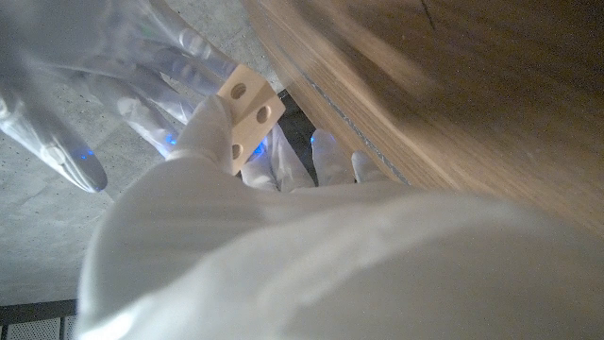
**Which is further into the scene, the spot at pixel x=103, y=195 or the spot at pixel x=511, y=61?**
spot at pixel x=103, y=195

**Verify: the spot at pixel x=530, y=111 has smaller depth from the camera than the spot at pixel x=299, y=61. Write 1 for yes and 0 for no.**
1

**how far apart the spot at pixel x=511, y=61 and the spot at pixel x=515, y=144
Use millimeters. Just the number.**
41

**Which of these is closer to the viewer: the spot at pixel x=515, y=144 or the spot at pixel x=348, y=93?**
spot at pixel x=515, y=144

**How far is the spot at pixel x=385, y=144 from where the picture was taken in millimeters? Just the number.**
255

